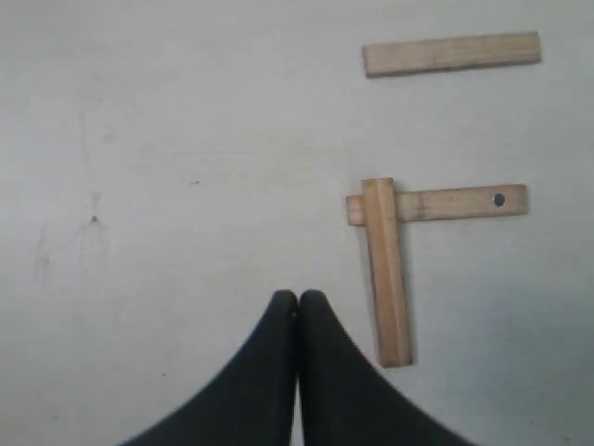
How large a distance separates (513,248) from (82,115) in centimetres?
27.6

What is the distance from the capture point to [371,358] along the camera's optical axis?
27.4 centimetres

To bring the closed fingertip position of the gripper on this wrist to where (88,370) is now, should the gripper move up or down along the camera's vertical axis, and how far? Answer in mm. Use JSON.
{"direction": "down", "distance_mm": 63}

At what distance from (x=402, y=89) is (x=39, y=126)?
221mm

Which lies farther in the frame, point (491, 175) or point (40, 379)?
point (491, 175)

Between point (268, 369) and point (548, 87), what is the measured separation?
0.969ft

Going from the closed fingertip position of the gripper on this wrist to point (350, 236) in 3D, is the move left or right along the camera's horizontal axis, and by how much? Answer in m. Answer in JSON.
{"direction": "right", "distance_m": 0.032}

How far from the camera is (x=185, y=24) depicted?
0.928ft

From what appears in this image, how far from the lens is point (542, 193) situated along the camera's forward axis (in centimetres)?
29.3

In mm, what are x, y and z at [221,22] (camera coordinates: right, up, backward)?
(-46, 111, -285)

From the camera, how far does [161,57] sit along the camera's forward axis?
0.280 m

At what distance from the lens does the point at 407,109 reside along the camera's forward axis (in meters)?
0.291

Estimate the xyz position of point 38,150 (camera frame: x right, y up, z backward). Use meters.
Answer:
(-0.151, 0.030, -0.270)

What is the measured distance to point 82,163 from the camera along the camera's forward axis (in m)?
0.272

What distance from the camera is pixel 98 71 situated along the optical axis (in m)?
0.277

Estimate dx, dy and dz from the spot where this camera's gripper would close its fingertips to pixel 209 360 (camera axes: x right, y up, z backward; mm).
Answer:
(-52, -59, -147)

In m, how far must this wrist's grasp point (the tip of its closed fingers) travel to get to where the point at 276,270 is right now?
0.157

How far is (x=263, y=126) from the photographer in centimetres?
28.2

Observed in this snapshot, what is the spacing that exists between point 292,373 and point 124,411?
8.68 inches

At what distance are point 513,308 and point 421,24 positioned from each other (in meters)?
0.188

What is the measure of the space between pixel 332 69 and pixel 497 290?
17.2 centimetres

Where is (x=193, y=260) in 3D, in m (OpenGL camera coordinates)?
(-0.060, -0.035, -0.271)

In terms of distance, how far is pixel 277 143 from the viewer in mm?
282
